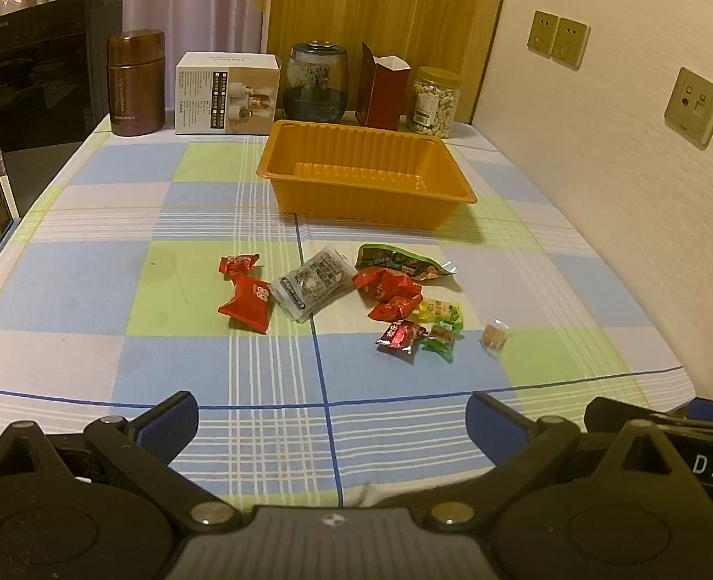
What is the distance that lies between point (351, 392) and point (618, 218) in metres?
0.49

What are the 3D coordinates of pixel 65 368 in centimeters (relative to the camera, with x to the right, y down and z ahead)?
(-25.0, 6.7, 28.5)

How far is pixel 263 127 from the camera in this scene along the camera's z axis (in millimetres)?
691

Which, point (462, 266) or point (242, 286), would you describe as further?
point (462, 266)

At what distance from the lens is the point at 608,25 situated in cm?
47.0

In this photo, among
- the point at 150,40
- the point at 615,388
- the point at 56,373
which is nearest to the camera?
the point at 56,373

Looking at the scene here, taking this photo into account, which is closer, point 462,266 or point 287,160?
point 462,266

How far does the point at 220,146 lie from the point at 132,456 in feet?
2.15

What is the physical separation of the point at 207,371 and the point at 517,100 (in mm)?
783

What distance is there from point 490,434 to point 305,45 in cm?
74.8

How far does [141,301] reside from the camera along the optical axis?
36.1cm

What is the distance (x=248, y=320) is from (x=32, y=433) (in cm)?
29.0

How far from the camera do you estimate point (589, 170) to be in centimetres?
58.7

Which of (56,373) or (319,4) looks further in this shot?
(319,4)

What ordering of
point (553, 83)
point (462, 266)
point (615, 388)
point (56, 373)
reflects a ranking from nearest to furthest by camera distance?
1. point (56, 373)
2. point (615, 388)
3. point (462, 266)
4. point (553, 83)

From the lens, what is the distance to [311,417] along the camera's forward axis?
0.31m

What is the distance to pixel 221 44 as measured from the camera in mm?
1346

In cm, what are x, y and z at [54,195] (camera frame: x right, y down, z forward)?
(-43.5, -14.0, 46.8)

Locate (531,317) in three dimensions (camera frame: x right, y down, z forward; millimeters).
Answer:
(200, 30, 438)

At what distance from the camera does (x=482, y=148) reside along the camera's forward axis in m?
0.82

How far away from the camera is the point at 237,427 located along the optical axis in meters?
0.29

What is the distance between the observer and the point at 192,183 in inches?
21.14

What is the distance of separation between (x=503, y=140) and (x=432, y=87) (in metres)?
0.20
